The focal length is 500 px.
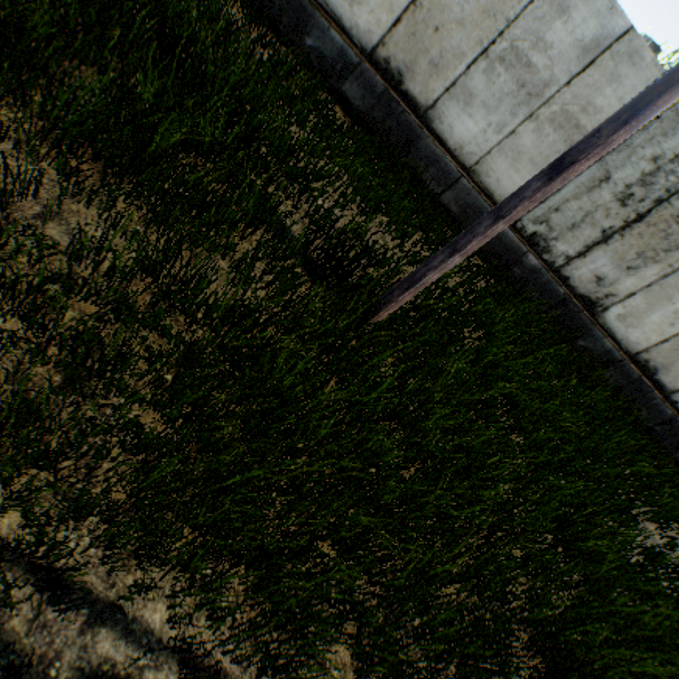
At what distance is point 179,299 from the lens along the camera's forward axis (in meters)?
4.07

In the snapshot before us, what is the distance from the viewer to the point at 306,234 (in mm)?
5632

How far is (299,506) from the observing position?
3778mm

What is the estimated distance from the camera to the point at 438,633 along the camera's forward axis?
12.9 feet

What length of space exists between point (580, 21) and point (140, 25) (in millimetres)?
5727

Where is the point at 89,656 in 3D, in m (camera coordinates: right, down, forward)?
(-1.33, 1.70, 2.72)

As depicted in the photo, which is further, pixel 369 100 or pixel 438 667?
pixel 369 100

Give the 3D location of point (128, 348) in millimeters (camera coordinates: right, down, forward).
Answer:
(-1436, 61, 3498)

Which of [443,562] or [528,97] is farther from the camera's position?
[528,97]

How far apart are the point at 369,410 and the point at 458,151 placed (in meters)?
5.53

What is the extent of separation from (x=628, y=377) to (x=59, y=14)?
10.4 metres

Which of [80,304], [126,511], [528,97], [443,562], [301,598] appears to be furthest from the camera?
[528,97]

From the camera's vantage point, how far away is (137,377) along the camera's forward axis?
370 centimetres

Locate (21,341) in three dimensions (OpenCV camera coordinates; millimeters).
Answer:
(-1850, 16, 3012)

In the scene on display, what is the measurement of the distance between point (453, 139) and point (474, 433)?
510 cm

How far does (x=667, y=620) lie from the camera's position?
20.1 ft

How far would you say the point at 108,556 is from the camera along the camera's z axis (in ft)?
9.56

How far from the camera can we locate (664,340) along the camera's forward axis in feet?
30.0

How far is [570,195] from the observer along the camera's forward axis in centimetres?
817

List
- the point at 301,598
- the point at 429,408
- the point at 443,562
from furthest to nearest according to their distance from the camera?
the point at 429,408 → the point at 443,562 → the point at 301,598

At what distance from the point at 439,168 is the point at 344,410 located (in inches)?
213

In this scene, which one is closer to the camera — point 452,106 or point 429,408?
point 429,408

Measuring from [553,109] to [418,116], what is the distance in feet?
6.89
